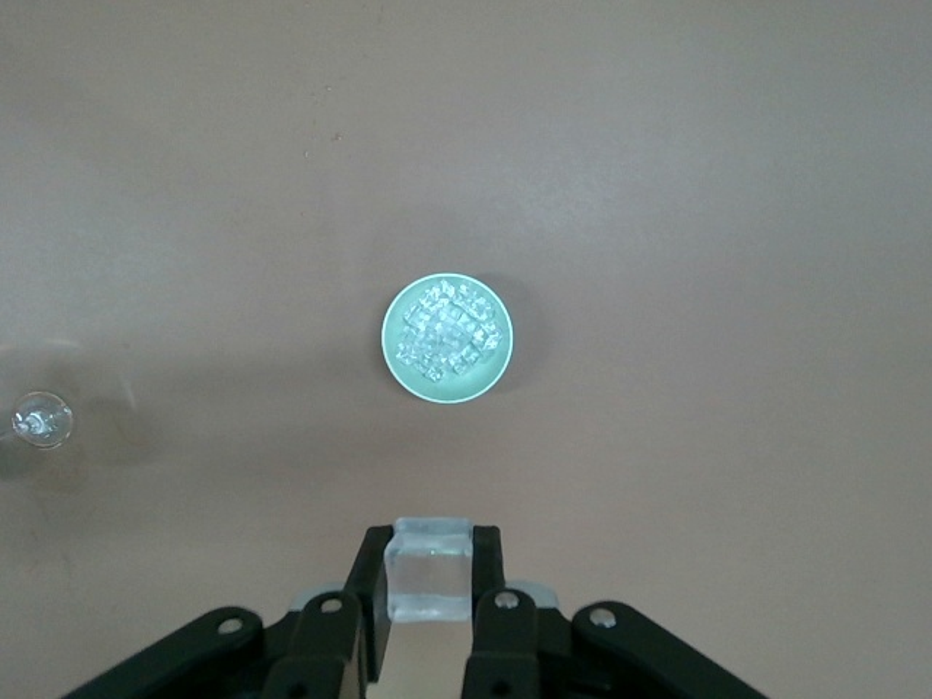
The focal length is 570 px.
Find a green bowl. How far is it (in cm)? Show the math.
Pixel: (393, 358)
Edge pixels: (382, 339), (514, 339)
Size in pixels = 514 - 382 = 132 px
Actual size ≈ 13.7 cm
Depth = focal length · actual size / size in pixels = 570 · 13.7 / 132 = 59.2 cm
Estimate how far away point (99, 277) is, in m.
0.626
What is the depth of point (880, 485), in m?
0.649
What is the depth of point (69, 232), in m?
0.618
